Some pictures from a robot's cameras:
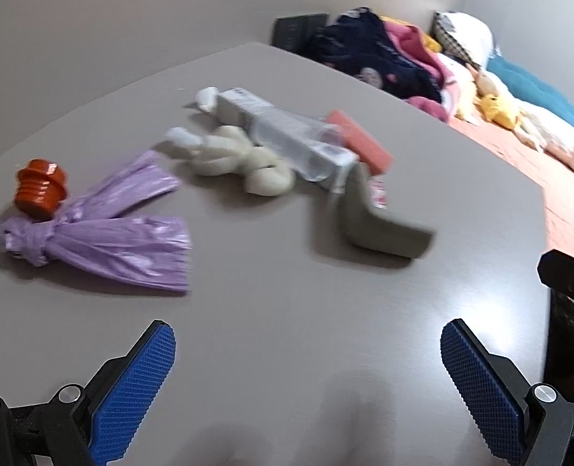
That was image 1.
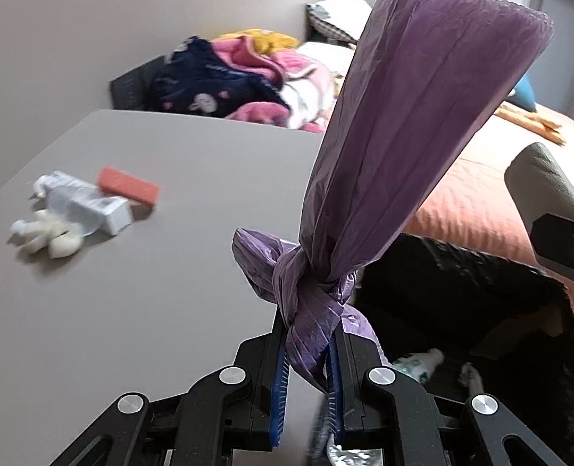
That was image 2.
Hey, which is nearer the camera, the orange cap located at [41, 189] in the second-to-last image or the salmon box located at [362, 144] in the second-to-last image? The orange cap sits closer.
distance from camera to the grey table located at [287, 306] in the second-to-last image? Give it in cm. I'd estimate 18.5 cm.
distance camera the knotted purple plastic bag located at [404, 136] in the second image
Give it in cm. Around 6.3 cm.
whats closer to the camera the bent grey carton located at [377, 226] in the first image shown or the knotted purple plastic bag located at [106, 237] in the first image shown The knotted purple plastic bag is closer.
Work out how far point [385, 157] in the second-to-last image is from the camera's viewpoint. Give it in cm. 26.0 cm from the camera.
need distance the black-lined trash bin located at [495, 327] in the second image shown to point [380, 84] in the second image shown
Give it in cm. Straight line: 51.0 cm.
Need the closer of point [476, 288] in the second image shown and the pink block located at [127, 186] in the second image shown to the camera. Closer: the pink block located at [127, 186] in the second image shown
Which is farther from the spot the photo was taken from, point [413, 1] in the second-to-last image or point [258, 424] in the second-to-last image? My answer is point [413, 1] in the second-to-last image.
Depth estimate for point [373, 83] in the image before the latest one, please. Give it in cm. That's 51.7 cm.
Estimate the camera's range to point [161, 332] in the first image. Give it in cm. Roughly 10.2 cm from the viewpoint.
